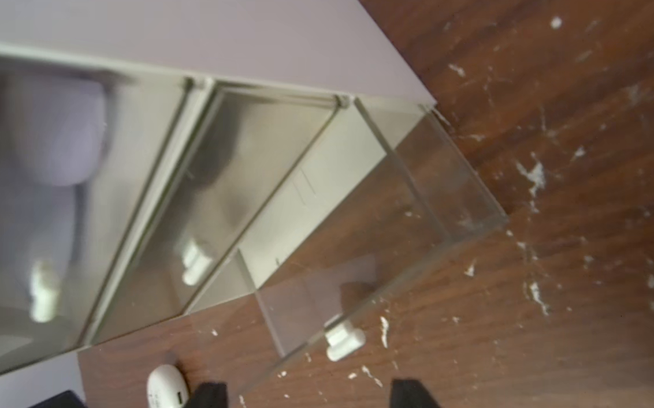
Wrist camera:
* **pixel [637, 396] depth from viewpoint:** 12.3 cm
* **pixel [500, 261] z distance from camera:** 14.6 cm
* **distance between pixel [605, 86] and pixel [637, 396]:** 8.5 cm
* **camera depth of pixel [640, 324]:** 12.1 cm
